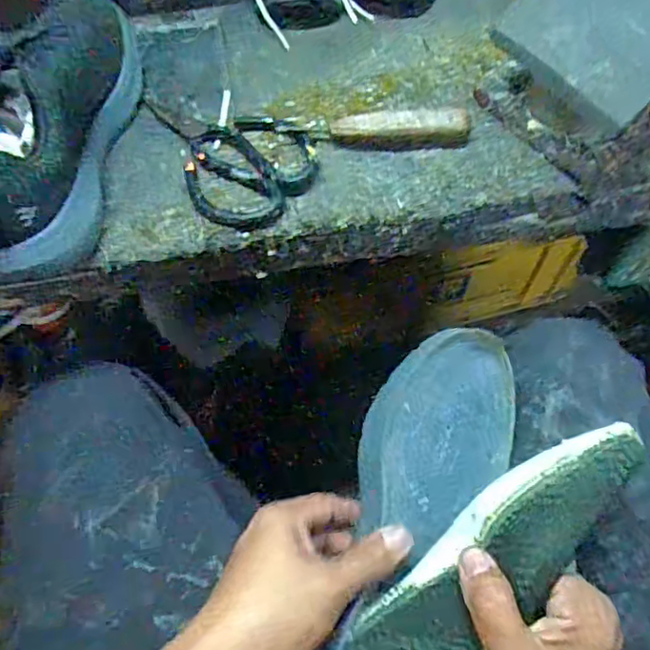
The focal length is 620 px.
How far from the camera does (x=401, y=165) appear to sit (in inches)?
19.04

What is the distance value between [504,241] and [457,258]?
38 mm

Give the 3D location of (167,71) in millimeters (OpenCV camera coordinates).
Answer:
(-142, -229, 560)

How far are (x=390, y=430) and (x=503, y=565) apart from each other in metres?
0.115

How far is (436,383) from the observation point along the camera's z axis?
1.393 feet

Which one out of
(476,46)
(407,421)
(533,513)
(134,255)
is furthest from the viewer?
(476,46)

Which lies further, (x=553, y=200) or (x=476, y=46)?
(x=476, y=46)

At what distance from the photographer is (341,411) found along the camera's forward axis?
0.475 m

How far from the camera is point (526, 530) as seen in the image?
1.082 ft

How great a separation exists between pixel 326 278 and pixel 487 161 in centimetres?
15.5

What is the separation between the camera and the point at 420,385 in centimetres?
42.2

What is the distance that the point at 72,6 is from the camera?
1.761 feet

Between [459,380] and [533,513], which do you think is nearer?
[533,513]

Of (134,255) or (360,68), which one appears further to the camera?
(360,68)

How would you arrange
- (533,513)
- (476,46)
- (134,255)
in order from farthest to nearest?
(476,46)
(134,255)
(533,513)

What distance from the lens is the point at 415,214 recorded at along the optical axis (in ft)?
1.559

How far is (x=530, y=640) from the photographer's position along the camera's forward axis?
31.3cm

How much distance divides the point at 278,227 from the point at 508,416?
0.712 feet

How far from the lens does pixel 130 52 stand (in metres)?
0.533

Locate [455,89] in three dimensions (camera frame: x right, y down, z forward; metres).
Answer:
(0.107, -0.194, 0.511)

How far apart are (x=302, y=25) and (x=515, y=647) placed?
0.512 m

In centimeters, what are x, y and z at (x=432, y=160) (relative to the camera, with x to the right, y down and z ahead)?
(8.4, -12.8, 48.5)

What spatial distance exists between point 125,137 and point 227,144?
0.090 metres
